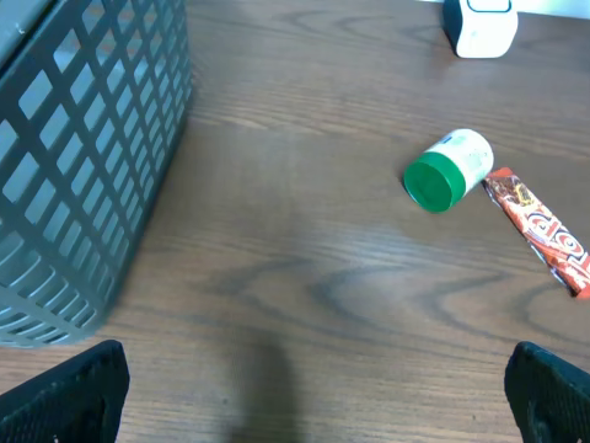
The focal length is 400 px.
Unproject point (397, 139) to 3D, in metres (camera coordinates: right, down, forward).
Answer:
(0.135, -0.107, 0.519)

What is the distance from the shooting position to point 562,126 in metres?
0.55

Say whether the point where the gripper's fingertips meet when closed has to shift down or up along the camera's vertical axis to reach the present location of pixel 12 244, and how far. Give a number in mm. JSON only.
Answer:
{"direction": "up", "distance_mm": 22}

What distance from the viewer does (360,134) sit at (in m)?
0.52

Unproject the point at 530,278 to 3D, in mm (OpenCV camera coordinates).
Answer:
(259, 63, 425)

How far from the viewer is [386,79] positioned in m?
0.58

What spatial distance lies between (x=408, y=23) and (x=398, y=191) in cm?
35.0

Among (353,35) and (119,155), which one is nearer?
(119,155)

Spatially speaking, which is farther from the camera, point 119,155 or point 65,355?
point 65,355

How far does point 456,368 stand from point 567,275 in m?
0.17

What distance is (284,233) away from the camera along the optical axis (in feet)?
1.44

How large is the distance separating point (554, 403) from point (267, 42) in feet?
2.05

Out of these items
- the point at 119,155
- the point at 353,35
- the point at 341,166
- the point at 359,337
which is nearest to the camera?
the point at 119,155

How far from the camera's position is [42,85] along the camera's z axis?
0.693ft

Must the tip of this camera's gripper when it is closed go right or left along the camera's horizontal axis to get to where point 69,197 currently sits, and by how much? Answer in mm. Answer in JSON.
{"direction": "left", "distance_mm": 146}

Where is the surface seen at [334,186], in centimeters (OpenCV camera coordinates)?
(4.8, -4.2, 47.5)

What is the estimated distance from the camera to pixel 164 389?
1.167ft

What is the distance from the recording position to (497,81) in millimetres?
592

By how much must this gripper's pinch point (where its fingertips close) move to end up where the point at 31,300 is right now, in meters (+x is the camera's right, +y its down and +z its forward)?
(-0.169, 0.016, 0.161)

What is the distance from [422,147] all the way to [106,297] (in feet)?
1.32

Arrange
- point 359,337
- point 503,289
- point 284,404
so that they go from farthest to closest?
1. point 503,289
2. point 359,337
3. point 284,404

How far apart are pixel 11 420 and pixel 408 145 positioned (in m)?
0.51

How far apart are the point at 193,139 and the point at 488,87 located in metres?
0.43

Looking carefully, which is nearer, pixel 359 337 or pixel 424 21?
pixel 359 337

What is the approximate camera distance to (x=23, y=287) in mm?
242

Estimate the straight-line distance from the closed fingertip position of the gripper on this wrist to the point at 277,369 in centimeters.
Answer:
29.2

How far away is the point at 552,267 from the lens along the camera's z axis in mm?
425
